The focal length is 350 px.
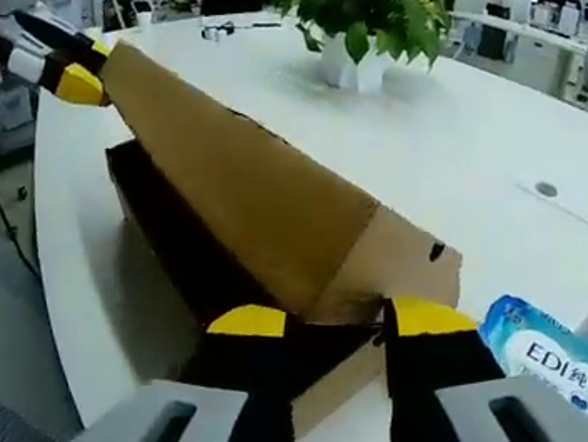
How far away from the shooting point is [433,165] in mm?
470

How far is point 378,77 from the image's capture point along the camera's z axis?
70.4 cm

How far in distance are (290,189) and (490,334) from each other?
0.653 feet

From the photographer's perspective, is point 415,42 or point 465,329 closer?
point 465,329

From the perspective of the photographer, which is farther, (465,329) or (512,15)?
(512,15)

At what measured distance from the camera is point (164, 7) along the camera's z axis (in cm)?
468.9

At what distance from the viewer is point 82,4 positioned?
5.119 ft

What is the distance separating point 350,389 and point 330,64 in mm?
649

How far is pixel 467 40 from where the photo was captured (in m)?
3.809

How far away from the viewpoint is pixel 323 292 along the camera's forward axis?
92 millimetres

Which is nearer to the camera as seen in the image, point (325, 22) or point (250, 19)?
point (325, 22)

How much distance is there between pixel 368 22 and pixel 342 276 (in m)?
0.610

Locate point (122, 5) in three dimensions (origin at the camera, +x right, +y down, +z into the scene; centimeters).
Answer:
(-274.0, -301.6, 411.8)

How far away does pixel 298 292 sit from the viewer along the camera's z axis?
0.314 feet

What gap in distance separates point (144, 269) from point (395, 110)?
20.63 inches

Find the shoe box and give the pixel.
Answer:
[180,229]

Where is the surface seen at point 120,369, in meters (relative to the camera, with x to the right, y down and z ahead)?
(-0.137, 0.122, 0.236)

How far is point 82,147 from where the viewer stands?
1.585 ft
